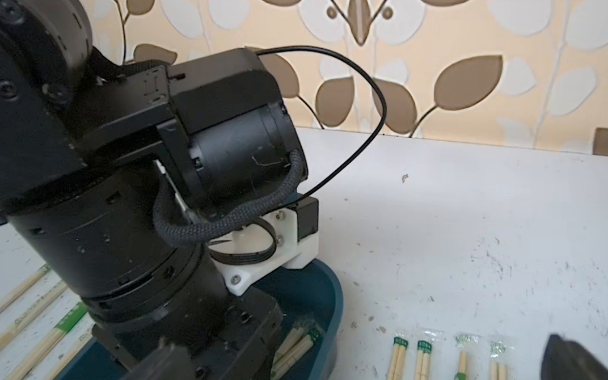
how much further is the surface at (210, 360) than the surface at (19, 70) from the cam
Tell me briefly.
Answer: Around 90 millimetres, I think.
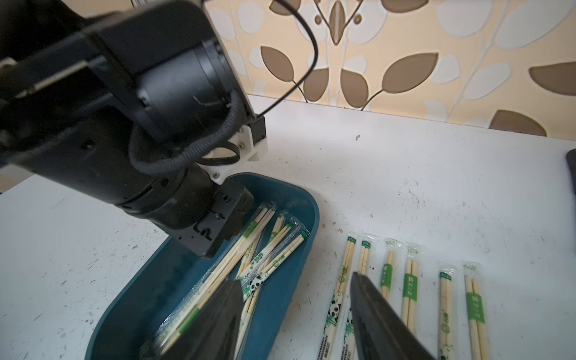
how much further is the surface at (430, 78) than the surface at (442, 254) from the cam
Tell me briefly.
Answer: Around 172 millimetres, I think.
